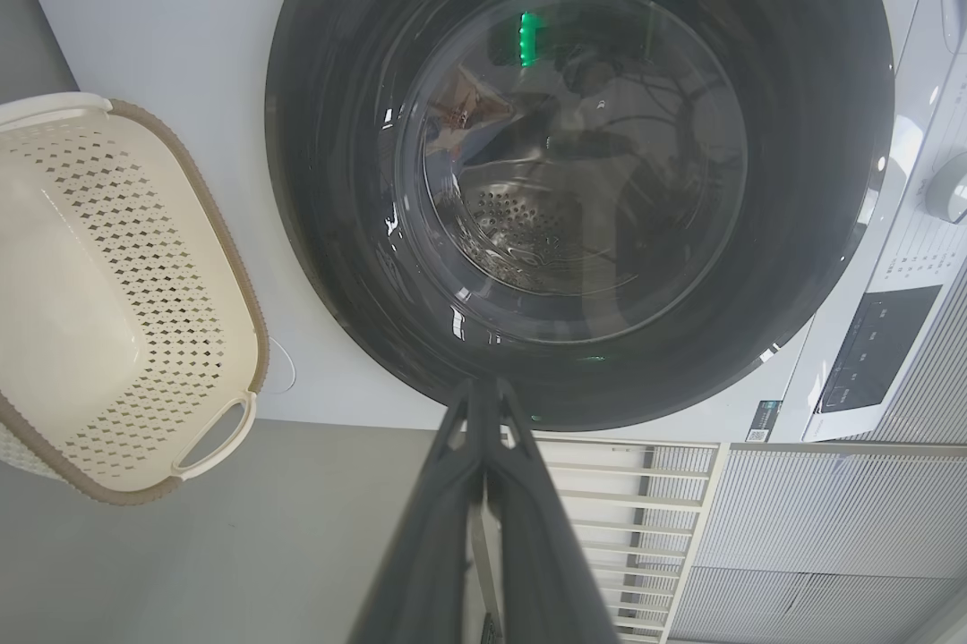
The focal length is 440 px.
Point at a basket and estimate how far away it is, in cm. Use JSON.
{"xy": [96, 343], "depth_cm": 39.7}
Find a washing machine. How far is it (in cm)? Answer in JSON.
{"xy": [581, 198], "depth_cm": 37.3}
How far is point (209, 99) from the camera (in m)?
0.344
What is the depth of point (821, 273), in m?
0.314
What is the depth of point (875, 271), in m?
0.343
